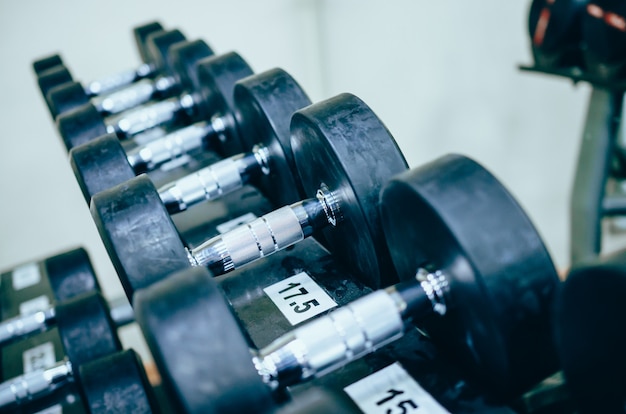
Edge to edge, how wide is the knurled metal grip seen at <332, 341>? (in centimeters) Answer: 4 centimeters
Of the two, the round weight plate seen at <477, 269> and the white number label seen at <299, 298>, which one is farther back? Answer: The white number label
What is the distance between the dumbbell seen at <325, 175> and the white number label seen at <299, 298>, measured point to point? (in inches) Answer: 4 inches
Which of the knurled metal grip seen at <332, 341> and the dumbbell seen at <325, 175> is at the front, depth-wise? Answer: The knurled metal grip
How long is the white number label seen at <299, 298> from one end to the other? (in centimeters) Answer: 6 centimeters
